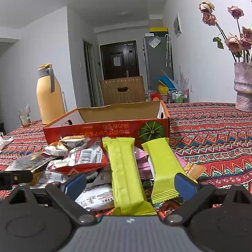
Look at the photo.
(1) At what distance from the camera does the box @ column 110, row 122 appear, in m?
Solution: 0.325 m
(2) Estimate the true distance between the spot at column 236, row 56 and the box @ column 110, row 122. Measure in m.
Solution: 0.640 m
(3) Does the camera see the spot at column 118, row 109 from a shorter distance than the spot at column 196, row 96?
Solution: yes
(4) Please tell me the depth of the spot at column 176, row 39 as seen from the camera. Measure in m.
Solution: 2.155 m
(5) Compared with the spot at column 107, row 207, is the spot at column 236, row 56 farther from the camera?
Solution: yes
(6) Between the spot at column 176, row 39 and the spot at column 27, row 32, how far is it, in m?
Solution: 3.225 m
